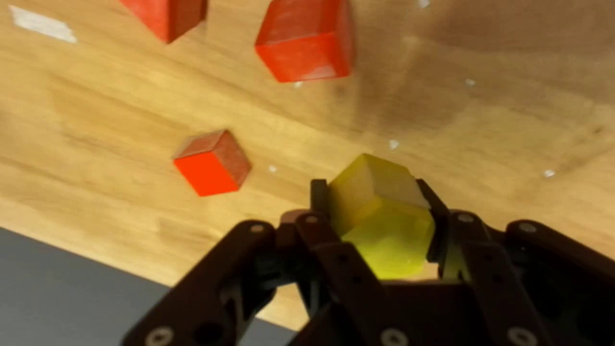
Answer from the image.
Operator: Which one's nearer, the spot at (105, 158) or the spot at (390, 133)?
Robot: the spot at (390, 133)
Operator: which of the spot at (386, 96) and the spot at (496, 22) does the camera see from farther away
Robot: the spot at (386, 96)
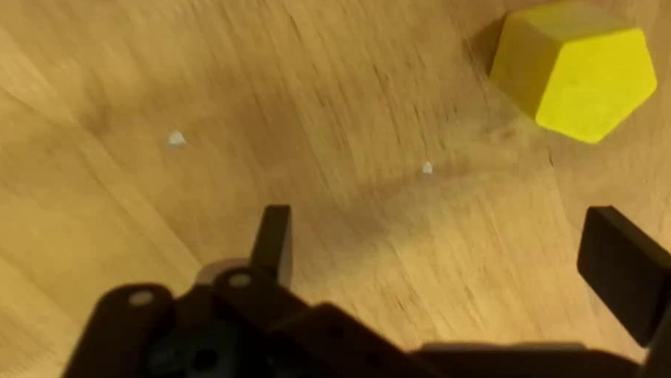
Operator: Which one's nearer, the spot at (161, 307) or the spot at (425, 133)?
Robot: the spot at (161, 307)
